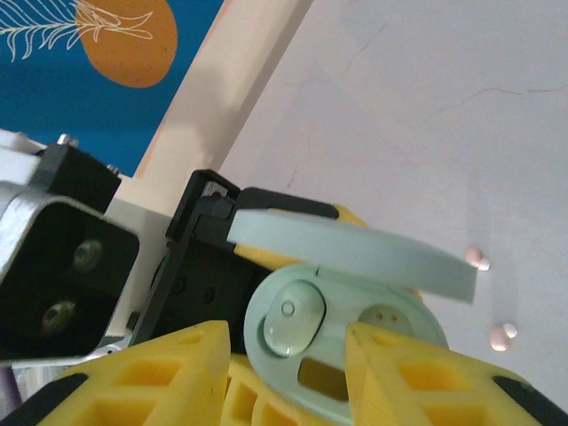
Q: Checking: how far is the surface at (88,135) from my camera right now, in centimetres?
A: 59.5cm or so.
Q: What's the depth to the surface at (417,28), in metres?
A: 0.491m from the camera.
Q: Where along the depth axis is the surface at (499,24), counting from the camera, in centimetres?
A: The camera is 41.4cm from the surface at (499,24).
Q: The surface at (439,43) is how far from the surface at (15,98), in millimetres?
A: My estimate is 615mm.
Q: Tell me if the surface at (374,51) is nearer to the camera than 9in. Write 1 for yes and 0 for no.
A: 0
